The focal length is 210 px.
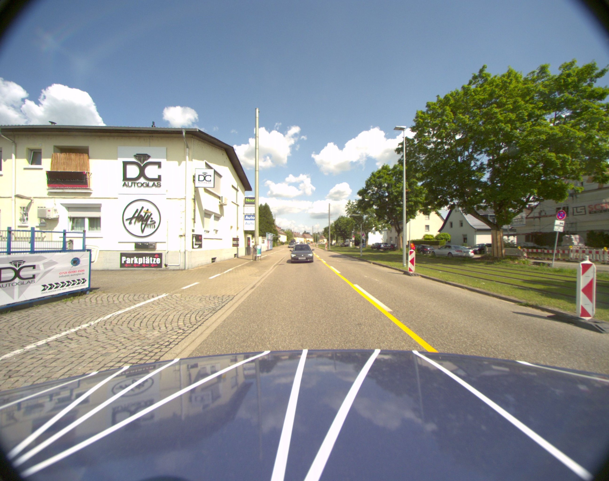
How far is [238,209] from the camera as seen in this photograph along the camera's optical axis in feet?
65.0

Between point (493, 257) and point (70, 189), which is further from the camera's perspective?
point (493, 257)

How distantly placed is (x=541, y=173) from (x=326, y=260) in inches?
587

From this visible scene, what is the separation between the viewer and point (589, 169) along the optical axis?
1242cm

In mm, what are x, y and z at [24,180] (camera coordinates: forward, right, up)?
(11131, -14629, 3251)

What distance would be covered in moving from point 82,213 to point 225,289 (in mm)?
10235

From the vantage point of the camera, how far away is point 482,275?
1084cm

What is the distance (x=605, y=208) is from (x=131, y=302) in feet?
117

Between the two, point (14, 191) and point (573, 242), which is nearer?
point (14, 191)

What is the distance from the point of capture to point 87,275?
234 inches

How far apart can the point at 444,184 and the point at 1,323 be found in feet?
77.0

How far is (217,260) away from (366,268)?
33.2 ft

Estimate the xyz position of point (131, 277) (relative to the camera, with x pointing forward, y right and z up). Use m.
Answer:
(9.82, -8.02, -1.61)

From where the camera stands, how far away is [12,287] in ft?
14.6

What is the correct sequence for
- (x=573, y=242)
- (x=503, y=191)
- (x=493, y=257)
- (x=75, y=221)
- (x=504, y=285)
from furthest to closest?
(x=573, y=242) > (x=493, y=257) > (x=503, y=191) > (x=75, y=221) > (x=504, y=285)

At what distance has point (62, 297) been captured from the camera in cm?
541

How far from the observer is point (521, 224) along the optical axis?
27368mm

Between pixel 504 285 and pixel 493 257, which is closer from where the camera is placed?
pixel 504 285

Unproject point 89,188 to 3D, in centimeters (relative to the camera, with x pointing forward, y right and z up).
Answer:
(1116, -1130, 284)

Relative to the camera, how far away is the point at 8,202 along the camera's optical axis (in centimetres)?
1111

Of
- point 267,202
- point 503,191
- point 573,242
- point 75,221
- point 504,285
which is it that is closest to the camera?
point 504,285

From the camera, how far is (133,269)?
1120 centimetres

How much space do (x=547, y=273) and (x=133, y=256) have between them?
2176 cm
